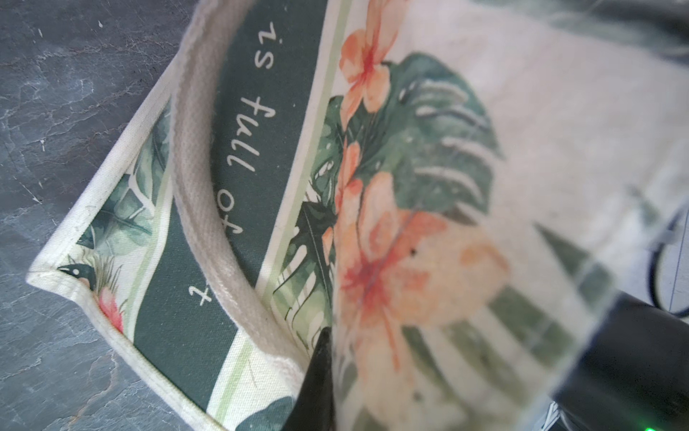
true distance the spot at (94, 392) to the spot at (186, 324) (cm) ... 20.4
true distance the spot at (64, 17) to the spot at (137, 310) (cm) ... 22.7
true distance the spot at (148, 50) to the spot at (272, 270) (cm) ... 23.1
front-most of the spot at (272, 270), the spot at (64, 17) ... spot at (272, 270)
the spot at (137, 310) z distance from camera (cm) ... 16.4
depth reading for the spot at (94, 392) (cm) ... 24.0
